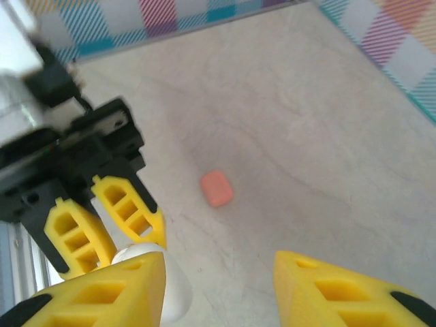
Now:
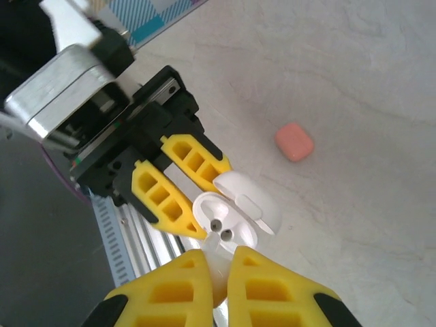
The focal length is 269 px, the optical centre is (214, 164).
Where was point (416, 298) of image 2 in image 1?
out of view
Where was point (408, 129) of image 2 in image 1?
[309, 195]
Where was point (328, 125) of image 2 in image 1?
[247, 179]
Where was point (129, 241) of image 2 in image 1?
[18, 267]
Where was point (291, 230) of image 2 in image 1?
[200, 273]
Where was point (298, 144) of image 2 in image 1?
[219, 191]
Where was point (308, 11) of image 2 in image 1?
[247, 78]
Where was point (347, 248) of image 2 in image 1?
[247, 295]
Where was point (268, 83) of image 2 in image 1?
[203, 130]
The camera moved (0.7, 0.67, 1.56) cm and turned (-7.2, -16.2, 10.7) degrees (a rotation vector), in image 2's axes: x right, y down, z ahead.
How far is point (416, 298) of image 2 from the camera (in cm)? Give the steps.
Match in image 1: out of view, so can't triangulate
Depth: about 32.2 cm
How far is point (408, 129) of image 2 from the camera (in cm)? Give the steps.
Match in image 1: (309, 195)
Lens distortion: small
With the camera's turn undone = (309, 195) rotated by (7.2, 16.2, -10.7) degrees = (408, 134)
Shift in y = 134 - 129 = 5 px, too small to triangulate
Depth: about 38.5 cm
